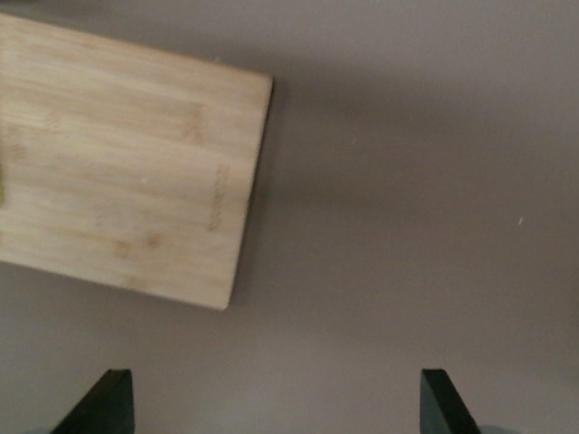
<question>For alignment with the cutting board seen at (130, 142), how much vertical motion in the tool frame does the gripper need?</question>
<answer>Jog 3.3 inches up.</answer>
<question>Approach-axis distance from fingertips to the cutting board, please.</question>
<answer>About 10.7 inches along the axis.</answer>
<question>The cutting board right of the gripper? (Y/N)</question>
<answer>N</answer>
